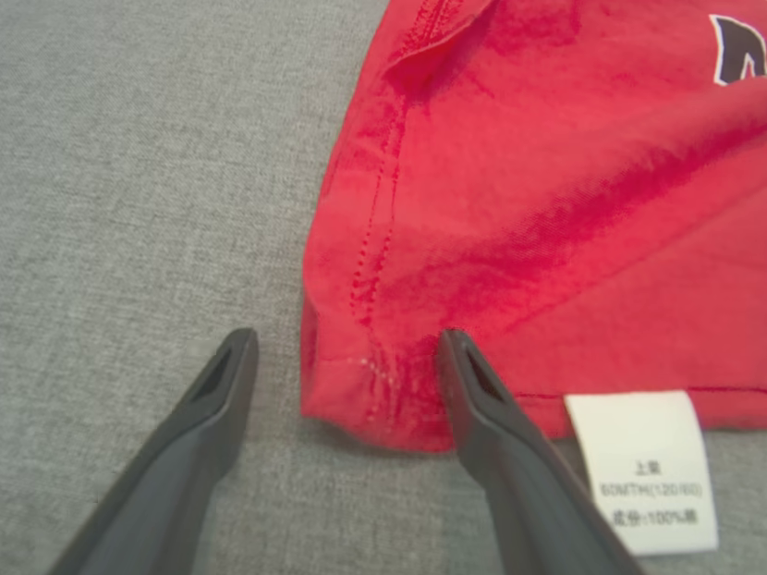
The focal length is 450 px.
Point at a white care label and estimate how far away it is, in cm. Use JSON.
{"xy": [636, 428], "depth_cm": 9.3}
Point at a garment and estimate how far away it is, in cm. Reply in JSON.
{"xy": [624, 195], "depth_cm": 12.9}
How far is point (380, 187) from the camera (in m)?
0.126
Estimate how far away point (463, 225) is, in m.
0.118
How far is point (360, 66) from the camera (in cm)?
16.7
